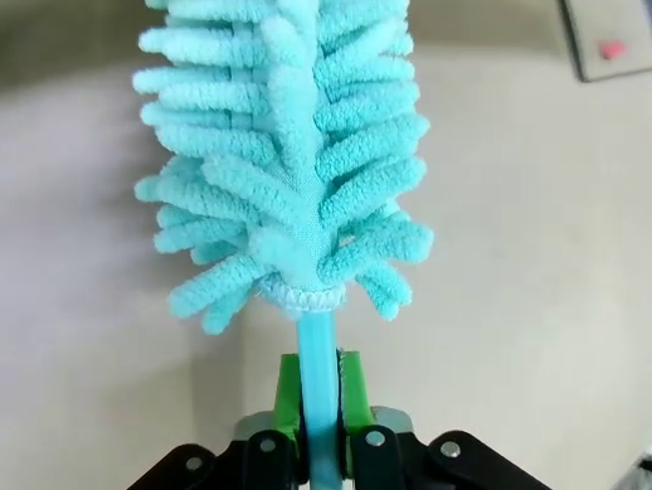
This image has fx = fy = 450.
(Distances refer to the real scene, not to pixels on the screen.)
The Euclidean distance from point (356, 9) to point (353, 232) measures 0.06 m.
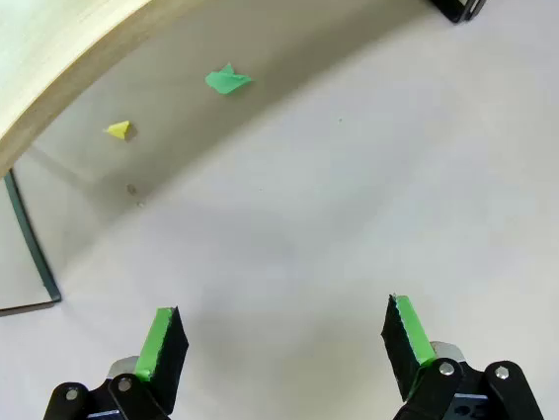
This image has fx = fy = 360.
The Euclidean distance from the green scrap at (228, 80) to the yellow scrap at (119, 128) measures 0.09 m.
